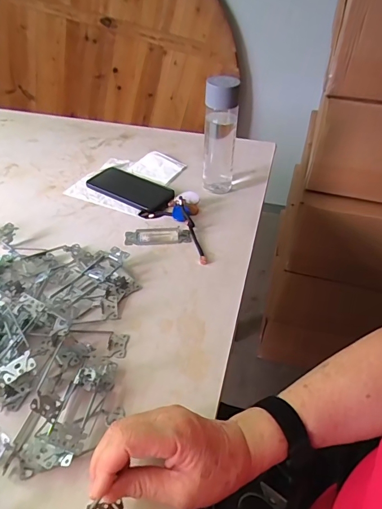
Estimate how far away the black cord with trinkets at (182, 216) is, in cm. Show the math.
Edges: (176, 197), (206, 264)
Real span ≈ 12.4 cm
Span in the image = √((206 - 176)² + (264 - 197)²) = 73 px
Focal length ≈ 380 px
Depth = focal length × real span / span in the image = 380 × 12.4 / 73 = 64.5 cm
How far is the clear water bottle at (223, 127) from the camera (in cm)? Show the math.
Edges: (223, 75), (216, 193)
Real span ≈ 22.0 cm
Span in the image = √((223 - 216)² + (193 - 75)²) = 118 px
Depth = focal length × real span / span in the image = 380 × 22.0 / 118 = 70.8 cm
